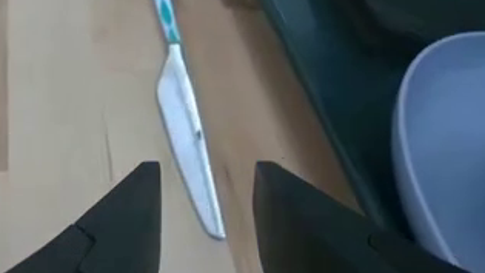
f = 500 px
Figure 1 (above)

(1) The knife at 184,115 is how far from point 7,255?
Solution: Approx. 105 mm.
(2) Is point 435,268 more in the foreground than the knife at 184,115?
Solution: Yes.
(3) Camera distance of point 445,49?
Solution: Approx. 297 mm.
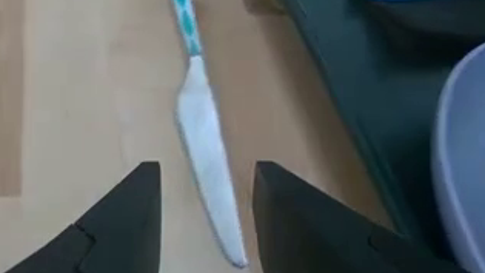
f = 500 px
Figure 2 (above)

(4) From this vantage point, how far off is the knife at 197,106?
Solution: Approx. 242 mm.
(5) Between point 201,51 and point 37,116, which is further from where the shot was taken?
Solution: Point 201,51.
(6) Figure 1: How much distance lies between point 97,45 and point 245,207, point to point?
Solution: Approx. 112 mm.
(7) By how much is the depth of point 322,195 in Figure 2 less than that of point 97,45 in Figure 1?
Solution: 159 mm.
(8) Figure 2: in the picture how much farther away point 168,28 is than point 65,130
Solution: Approx. 59 mm.
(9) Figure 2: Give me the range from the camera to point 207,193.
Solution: Approx. 216 mm.
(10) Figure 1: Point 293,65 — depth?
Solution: Approx. 272 mm.
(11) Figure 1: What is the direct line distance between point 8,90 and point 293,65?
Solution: Approx. 146 mm.
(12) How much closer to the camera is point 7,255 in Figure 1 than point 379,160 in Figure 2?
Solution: 58 mm.
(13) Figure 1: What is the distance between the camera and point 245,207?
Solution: Approx. 226 mm.
